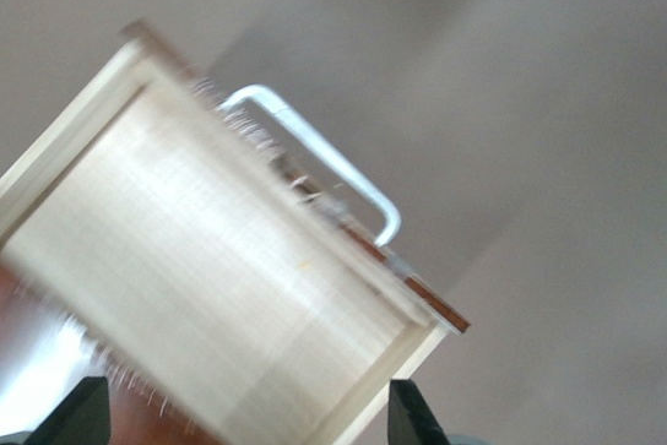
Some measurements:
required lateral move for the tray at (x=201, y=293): left
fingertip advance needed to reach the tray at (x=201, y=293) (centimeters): 23.0
